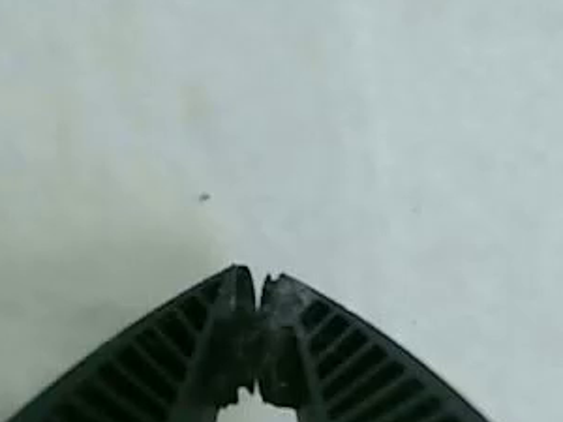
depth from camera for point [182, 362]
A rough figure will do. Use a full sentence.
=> From the viewpoint of this photo, point [182, 362] is 111 mm away.
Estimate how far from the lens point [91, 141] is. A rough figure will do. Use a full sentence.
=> Along the camera's viewing axis, point [91, 141] is 132 mm out.
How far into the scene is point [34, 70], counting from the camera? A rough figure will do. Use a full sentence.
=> From where the picture was taken, point [34, 70] is about 130 mm away.
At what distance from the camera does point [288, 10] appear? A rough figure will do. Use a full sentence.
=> Point [288, 10] is at a depth of 138 mm.
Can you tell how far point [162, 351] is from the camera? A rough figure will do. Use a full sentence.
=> Seen from the camera, point [162, 351] lies at a depth of 112 mm.
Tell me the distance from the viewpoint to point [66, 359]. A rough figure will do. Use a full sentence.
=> Judging by eye, point [66, 359] is 132 mm from the camera.
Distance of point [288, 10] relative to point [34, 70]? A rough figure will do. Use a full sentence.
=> Between point [34, 70] and point [288, 10], the distance is 41 mm.
